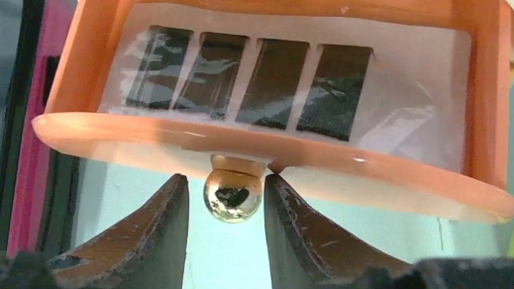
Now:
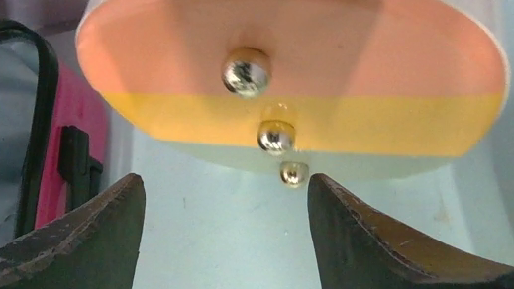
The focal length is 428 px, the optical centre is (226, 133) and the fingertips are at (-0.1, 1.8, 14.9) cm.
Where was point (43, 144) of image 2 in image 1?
[28, 75]
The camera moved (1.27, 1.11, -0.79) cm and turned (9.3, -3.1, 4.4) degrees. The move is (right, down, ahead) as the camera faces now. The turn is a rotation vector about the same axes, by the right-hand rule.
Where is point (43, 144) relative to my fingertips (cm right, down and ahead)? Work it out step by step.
In image 1: (28, 75)
Lens distortion: small, but the parallax is too slight for a reliable depth
Depth by eye: about 34.2 cm
Right of the camera: about -14.8 cm
Down from the camera: about 0.9 cm
From the fingertips = (right, down, depth) - fingertips = (-14.8, 0.9, 34.2) - (-0.1, 1.8, 14.9) = (-14.7, -0.9, 19.3) cm
Between the fingers? no
